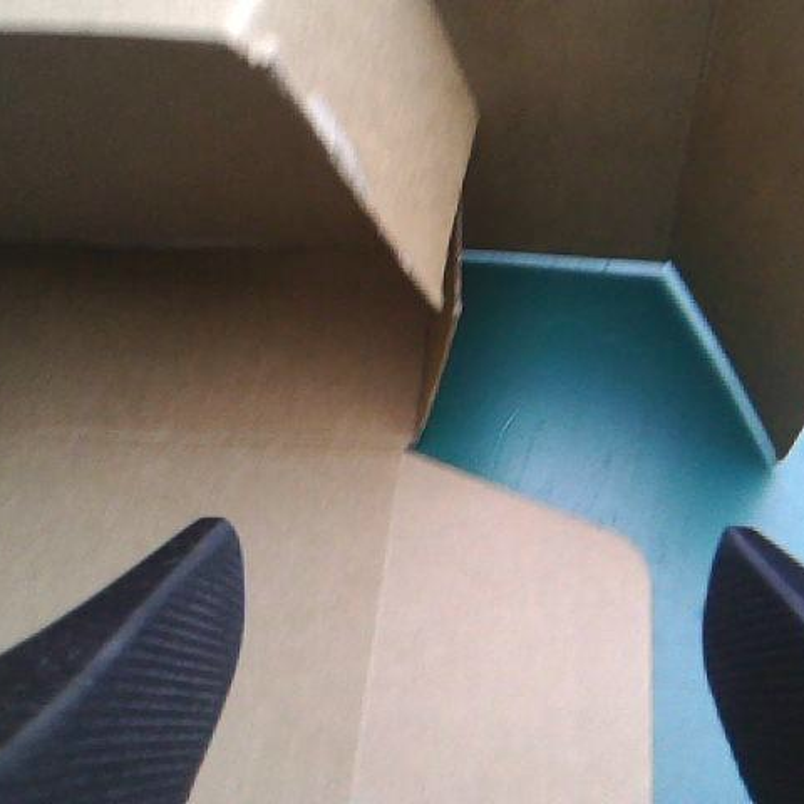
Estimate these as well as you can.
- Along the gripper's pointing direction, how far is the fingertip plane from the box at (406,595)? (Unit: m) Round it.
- approx. 0.14 m
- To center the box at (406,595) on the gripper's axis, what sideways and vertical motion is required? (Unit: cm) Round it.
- 2 cm left, then 11 cm down
